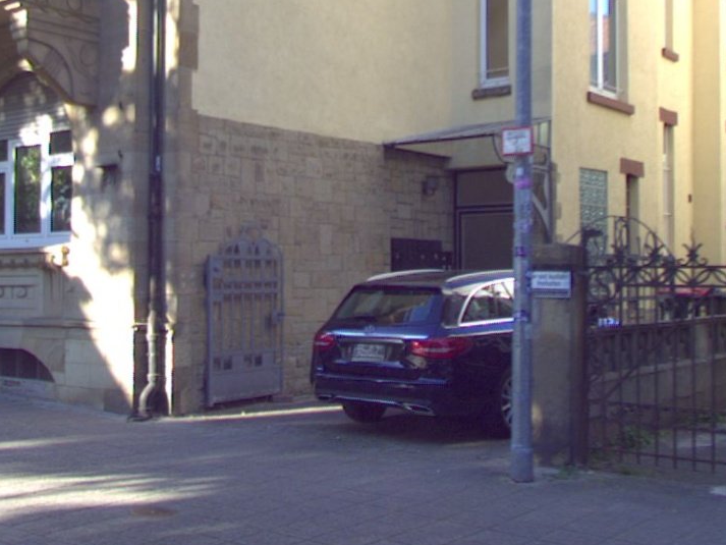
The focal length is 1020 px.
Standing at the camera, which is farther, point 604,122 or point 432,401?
point 604,122

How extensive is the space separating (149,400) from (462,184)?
655 centimetres

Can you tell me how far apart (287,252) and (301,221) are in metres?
0.42

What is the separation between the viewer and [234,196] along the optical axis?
10.8m

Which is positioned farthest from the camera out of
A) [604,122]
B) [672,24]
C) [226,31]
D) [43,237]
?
[672,24]

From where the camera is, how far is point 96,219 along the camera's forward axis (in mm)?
10396

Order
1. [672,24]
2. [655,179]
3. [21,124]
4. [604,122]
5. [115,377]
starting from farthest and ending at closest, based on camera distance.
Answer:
[672,24], [655,179], [604,122], [21,124], [115,377]

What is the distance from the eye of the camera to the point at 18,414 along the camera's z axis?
34.1 feet

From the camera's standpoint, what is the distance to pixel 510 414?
29.7ft

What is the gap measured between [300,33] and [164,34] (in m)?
2.02

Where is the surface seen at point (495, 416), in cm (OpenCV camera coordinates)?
(111, 119, 889)

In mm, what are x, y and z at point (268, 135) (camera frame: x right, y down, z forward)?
(-1068, -1479, 11263)

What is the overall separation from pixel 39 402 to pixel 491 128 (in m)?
7.11

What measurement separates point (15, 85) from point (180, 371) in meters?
4.16

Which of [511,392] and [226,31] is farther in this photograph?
[226,31]

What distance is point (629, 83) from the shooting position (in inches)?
625

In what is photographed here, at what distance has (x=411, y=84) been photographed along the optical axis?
44.9 feet

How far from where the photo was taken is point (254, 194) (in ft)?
36.4

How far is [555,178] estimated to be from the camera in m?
13.7

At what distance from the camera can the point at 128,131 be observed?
33.2 feet

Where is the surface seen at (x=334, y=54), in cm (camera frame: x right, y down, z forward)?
(-36, -258, 1229)

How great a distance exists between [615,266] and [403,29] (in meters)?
6.81

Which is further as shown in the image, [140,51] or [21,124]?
[21,124]
